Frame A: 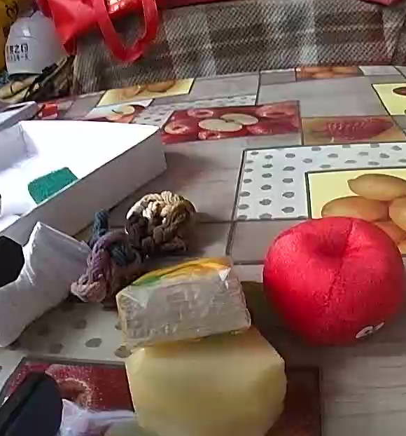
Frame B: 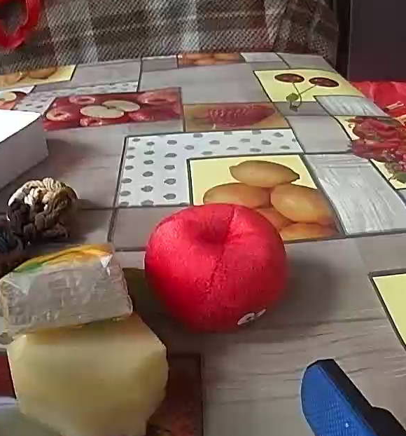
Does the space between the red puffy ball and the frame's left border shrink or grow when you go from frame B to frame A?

grow

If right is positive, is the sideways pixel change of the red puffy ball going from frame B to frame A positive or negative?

positive

